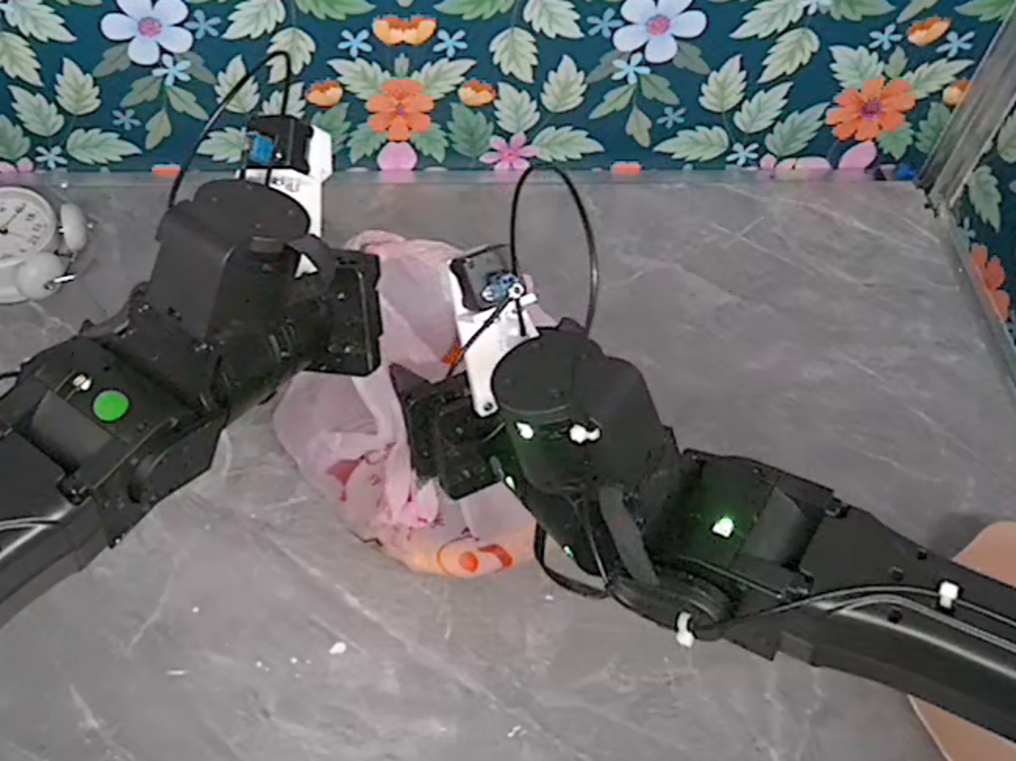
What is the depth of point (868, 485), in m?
0.999
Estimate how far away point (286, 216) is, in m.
0.544
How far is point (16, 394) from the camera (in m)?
0.511
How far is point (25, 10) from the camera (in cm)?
110.5
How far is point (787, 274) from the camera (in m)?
1.163
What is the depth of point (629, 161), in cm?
124.7
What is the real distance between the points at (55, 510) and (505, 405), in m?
0.211
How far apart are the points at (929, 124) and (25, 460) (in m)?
1.088
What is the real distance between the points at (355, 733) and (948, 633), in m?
0.503
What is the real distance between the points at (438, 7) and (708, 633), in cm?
72.9
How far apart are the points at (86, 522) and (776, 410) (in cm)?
75.8
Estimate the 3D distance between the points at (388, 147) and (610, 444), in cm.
74.8
